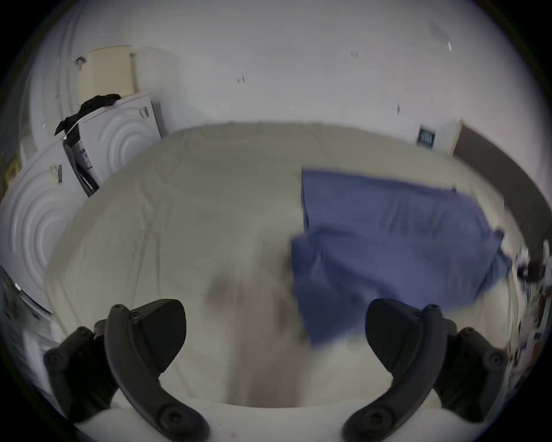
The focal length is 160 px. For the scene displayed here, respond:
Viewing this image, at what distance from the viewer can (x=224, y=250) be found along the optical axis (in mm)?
193

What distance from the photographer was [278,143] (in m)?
0.310

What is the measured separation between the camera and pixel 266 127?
365mm

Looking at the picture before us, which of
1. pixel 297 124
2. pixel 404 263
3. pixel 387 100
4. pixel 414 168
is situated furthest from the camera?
pixel 387 100

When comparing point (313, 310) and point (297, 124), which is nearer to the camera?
point (313, 310)

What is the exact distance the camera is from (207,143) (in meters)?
0.359

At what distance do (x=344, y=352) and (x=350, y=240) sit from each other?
124 mm

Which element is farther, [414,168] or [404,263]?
[414,168]

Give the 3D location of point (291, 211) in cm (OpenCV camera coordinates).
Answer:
(1.9, -1.3, 21.3)

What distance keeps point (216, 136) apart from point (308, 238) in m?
0.361

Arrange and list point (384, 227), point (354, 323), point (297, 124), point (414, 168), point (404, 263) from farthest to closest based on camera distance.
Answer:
point (297, 124) > point (414, 168) > point (384, 227) > point (404, 263) > point (354, 323)

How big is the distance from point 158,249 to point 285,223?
19.5cm

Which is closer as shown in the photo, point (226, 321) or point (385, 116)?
point (226, 321)

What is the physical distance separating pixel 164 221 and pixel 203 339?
0.637 ft

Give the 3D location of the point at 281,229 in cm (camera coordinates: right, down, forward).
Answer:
(0.6, 0.9, 20.0)

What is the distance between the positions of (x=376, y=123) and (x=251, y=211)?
17.50 inches

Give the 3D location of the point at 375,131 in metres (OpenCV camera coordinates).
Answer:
(0.252, -0.229, 0.326)

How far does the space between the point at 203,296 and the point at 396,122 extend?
65.7 centimetres

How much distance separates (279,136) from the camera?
0.328 m

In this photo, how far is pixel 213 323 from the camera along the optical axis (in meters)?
0.145

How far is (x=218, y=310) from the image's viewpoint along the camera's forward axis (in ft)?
0.503

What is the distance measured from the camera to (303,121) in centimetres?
37.3

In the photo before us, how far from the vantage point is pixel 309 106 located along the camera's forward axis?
0.454 metres
